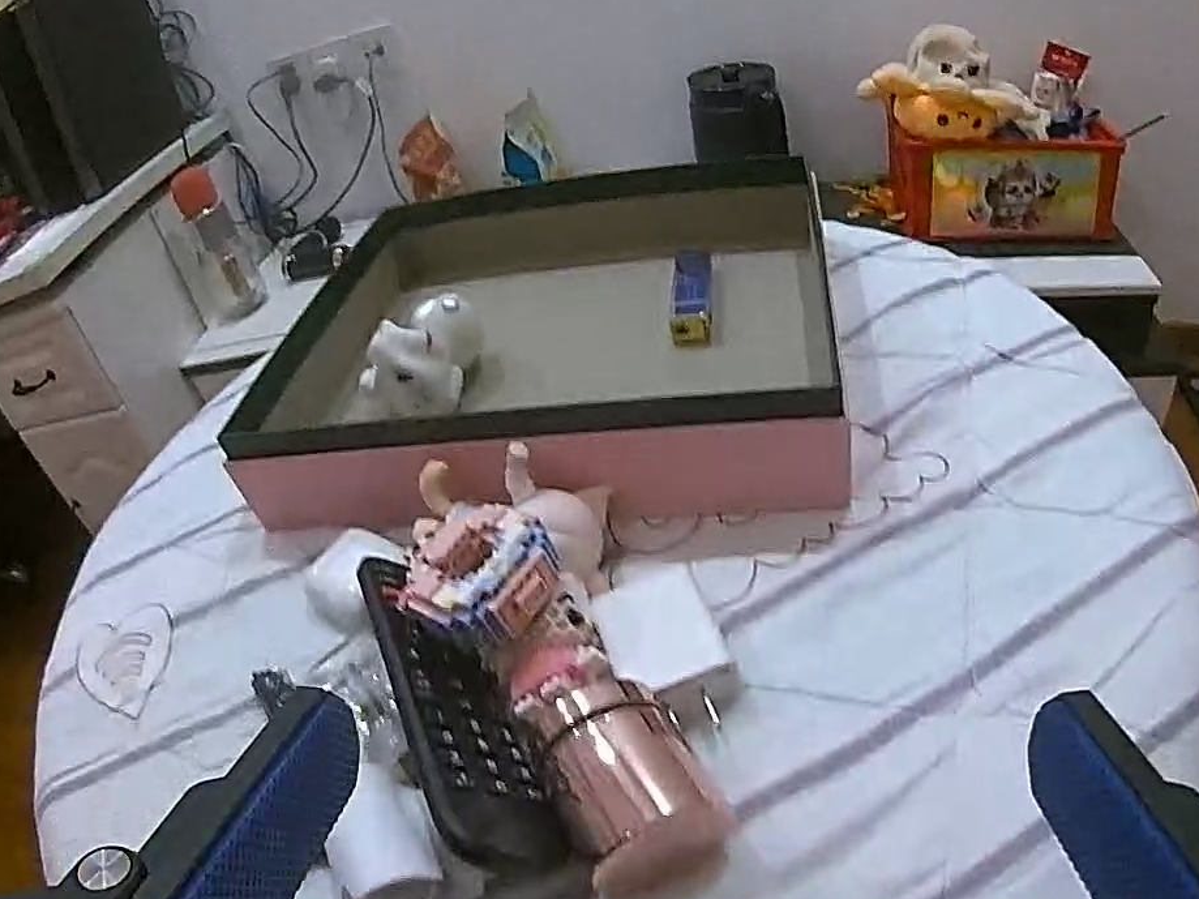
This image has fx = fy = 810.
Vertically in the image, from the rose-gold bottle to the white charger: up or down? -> up
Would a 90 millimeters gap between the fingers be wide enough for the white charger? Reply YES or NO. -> YES
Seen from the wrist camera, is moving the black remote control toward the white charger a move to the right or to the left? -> right
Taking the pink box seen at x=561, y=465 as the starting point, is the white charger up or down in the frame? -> down
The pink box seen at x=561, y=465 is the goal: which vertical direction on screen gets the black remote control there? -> up
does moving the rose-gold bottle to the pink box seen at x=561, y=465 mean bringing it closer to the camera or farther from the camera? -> farther
